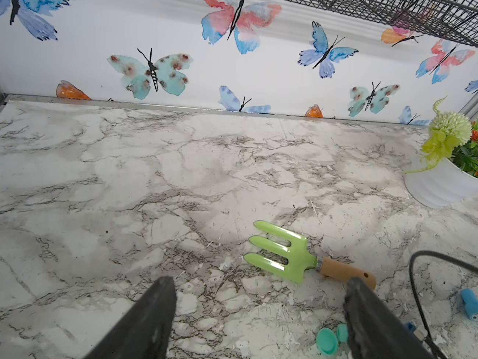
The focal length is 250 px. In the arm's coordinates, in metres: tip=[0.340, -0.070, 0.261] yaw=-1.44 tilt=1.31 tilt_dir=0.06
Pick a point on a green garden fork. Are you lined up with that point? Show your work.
Green garden fork: at (279, 253)
Going straight down, the gripper lands: below the picture
Gap right in the picture ≈ 0.098 m
Gap up in the picture ≈ 0.137 m
Picture right, in the arm's axes = (cos(yaw), sin(yaw)) = (cos(-1.44), sin(-1.44)) = (0.130, -0.991)
Picture up, in the arm's axes = (-sin(yaw), cos(yaw)) = (0.991, 0.130)
Move = gap right × picture right + gap up × picture up = 0.098 × (0.130, -0.991) + 0.137 × (0.991, 0.130) = (0.149, -0.079) m
New position = tip + move = (0.340, -0.070) + (0.149, -0.079) = (0.489, -0.149) m
Length of the move = √(0.149² + (-0.079)²) = 0.169 m
Lined up (within 0.02 m)? 0.169 ≥ 0.02, so no
